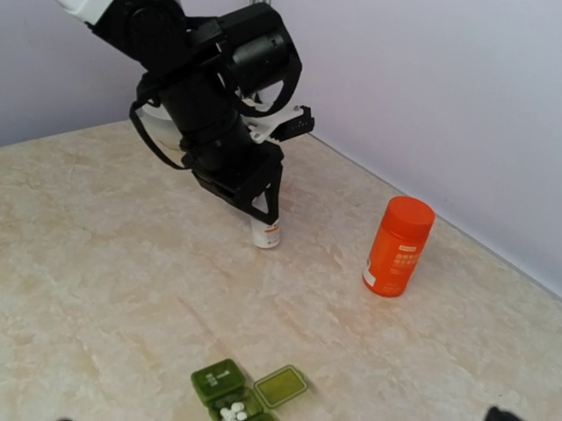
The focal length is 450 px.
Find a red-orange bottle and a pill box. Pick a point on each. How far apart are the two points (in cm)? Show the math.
Red-orange bottle: pixel (408, 219), depth ~ 44.2 cm
Pill box: pixel (219, 383), depth ~ 35.0 cm
Gap across the image ~ 22.3 cm
Depth gap = 44.2 - 35.0 = 9.2 cm
Total distance = sqrt(gap across the image**2 + depth gap**2) = sqrt(22.3**2 + 9.2**2) = 24.1 cm
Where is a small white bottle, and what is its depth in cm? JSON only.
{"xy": [266, 236], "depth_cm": 51.9}
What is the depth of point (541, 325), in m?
0.49
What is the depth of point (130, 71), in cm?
77.3
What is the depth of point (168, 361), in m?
0.39
